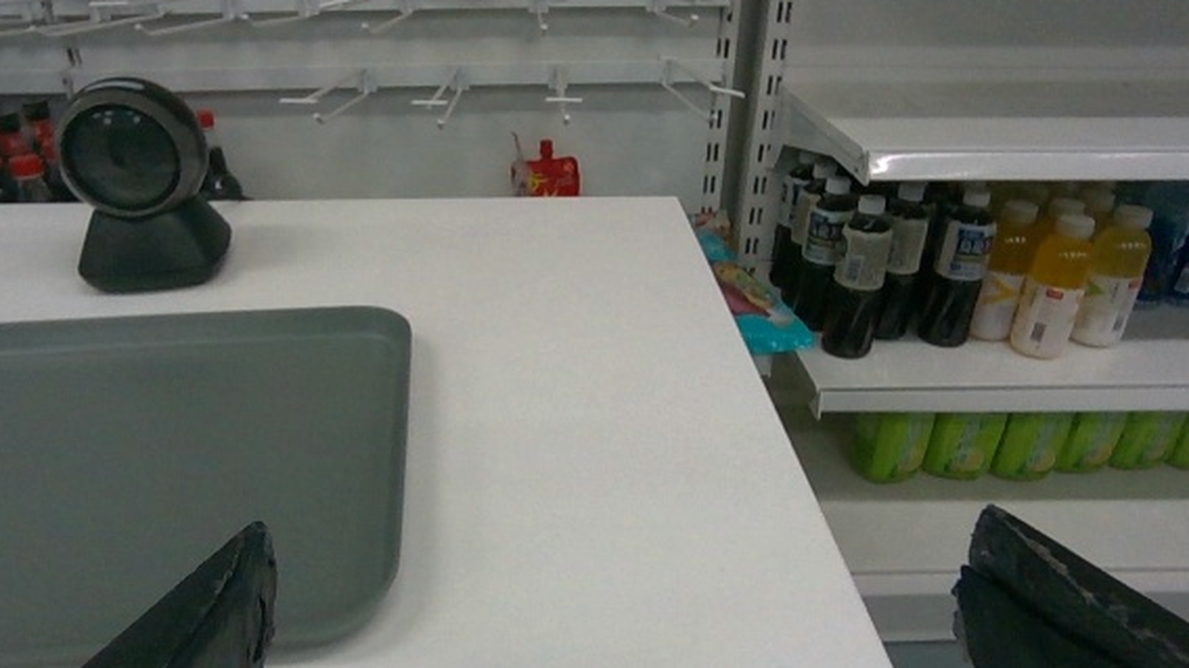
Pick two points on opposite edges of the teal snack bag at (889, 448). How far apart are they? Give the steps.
True size ≈ 10.3 cm
Opposite edges: (853, 448), (926, 448)
Size in pixels = 926 - 853 = 73 px
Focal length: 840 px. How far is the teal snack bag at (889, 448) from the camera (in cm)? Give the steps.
Depth = focal length · true size / size in pixels = 840 · 10.3 / 73 = 118.5 cm
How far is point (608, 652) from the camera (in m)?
0.31
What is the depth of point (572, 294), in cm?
57.6
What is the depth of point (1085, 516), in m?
1.20
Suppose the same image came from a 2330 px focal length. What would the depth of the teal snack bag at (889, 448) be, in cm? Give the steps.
Depth = focal length · true size / size in pixels = 2330 · 10.3 / 73 = 328.8 cm
